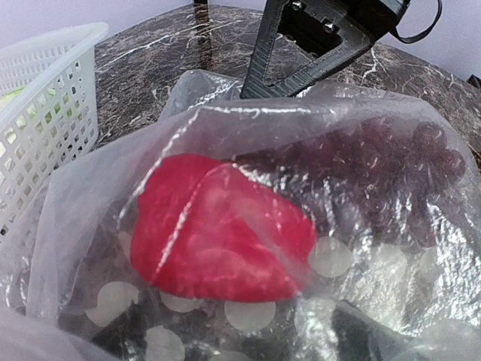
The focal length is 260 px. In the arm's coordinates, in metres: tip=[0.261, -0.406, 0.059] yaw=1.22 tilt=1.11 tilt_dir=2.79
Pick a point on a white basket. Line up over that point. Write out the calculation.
White basket: pixel (49, 127)
Going straight down, the gripper lands at: (239, 330)
Gap right in the picture ~ -0.125 m
Gap up in the picture ~ 0.099 m
Picture right, in the arm's axes = (cos(yaw), sin(yaw)) = (cos(1.22), sin(1.22)) = (0.344, 0.939)
Picture up, in the arm's axes = (-sin(yaw), cos(yaw)) = (-0.939, 0.344)
Move = gap right * picture right + gap up * picture up = -0.125 * (0.344, 0.939) + 0.099 * (-0.939, 0.344) = (-0.136, -0.083) m
Goal = tip + move = (0.261, -0.406) + (-0.136, -0.083) = (0.125, -0.489) m
Length of the move = sqrt((-0.136)**2 + (-0.083)**2) = 0.159 m
Lined up to begin with (within 0.02 m)? 0.159 >= 0.02, so no
